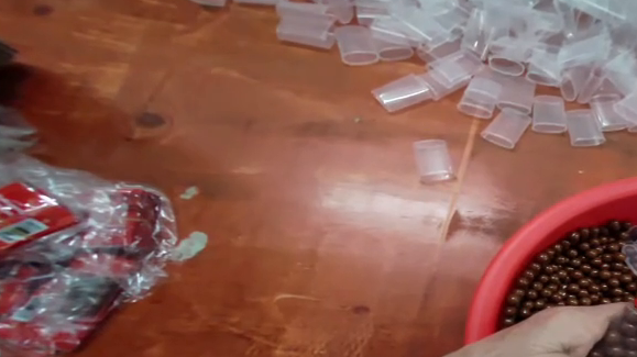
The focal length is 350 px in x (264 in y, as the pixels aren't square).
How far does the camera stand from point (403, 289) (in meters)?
0.319

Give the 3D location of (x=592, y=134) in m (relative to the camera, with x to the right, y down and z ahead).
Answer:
(0.271, -0.079, 0.331)

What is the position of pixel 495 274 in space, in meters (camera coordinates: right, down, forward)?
(0.097, 0.075, 0.197)

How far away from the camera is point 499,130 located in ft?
1.206

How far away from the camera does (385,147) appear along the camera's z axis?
0.404m

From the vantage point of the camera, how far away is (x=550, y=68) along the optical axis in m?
0.374

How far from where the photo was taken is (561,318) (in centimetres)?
12.7

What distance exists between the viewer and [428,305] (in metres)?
0.303

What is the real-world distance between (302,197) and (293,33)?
0.790ft

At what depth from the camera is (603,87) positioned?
35.1cm

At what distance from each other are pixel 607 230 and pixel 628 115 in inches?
7.87

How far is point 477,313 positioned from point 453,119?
11.52 inches

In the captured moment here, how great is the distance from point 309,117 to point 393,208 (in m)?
0.153

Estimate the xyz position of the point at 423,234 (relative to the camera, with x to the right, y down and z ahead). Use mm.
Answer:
(86, 65, 341)

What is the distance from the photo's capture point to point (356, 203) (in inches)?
14.85

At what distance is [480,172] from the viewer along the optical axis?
35.7 cm

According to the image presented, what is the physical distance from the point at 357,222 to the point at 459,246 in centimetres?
10.2
